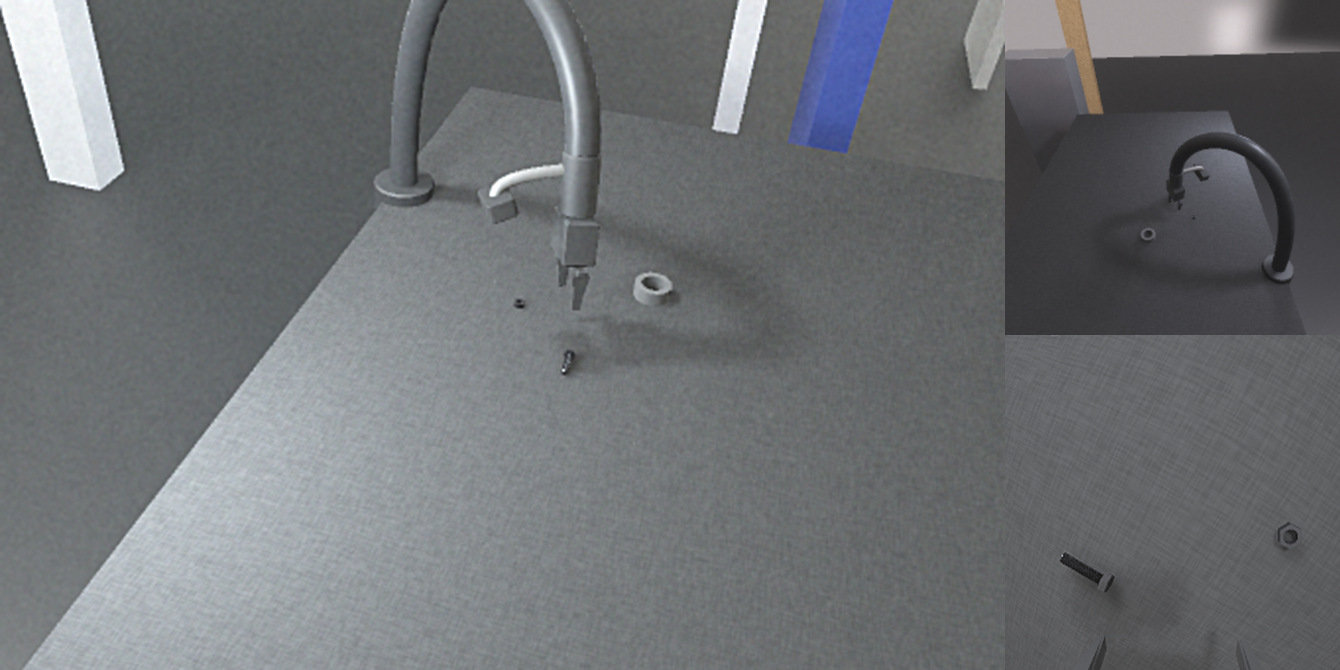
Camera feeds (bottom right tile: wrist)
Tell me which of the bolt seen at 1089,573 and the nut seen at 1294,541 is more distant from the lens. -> the bolt
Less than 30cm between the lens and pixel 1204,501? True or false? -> true
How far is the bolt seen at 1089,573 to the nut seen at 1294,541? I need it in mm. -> 130mm
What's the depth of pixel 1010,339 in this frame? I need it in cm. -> 17.8cm
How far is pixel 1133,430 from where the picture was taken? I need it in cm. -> 17.0cm
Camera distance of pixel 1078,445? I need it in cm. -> 17.8cm
